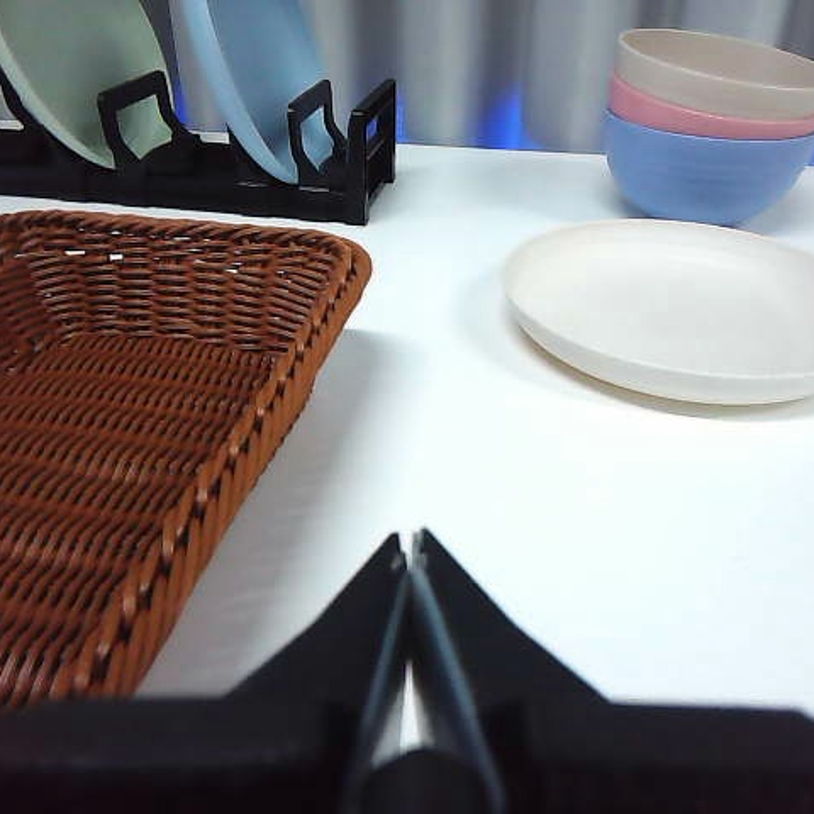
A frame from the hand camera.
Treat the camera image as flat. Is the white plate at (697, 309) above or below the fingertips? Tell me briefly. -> The white plate at (697, 309) appears above the fingertips in the camera image.
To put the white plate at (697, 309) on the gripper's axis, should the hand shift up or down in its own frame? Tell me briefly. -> Go down.
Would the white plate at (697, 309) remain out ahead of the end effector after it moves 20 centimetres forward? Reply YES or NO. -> YES.
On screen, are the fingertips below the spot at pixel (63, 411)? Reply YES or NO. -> YES.
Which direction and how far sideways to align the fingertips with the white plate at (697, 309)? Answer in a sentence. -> The arm's lateral step to align the jaws with the white plate at (697, 309) is 6.5 inches right.
